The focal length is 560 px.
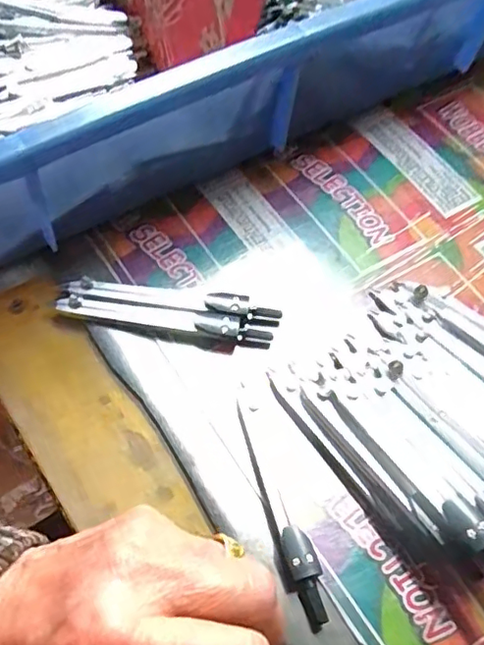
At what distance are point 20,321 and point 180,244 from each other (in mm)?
100

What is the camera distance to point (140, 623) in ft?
0.474

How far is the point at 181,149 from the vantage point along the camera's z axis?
0.322 m

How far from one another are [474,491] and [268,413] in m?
0.097

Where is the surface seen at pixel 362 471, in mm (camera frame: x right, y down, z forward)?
(55, 71, 254)

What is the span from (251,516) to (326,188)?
0.209m

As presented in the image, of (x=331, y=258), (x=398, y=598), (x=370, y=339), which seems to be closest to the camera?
(x=398, y=598)

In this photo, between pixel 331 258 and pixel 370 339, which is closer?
pixel 370 339

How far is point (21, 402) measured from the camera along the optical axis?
0.858ft

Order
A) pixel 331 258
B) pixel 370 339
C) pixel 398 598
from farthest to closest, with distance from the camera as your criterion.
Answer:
pixel 331 258 > pixel 370 339 > pixel 398 598

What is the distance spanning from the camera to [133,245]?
1.084ft

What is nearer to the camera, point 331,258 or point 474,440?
point 474,440

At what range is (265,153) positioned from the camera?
37.0 centimetres

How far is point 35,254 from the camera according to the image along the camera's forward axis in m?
0.314

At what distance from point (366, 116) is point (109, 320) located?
0.737 ft

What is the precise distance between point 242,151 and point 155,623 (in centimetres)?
28.1

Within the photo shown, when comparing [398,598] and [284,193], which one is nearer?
[398,598]

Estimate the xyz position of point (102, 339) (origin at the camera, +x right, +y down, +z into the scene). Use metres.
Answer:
(-0.074, 0.012, 0.287)

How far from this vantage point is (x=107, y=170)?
0.985 feet

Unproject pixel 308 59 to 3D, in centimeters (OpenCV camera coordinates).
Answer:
(3.1, -12.9, 32.1)

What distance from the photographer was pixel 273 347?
0.300 metres

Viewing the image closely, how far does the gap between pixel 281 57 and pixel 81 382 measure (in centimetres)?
18.9

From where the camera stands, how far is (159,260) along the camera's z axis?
1.055 ft
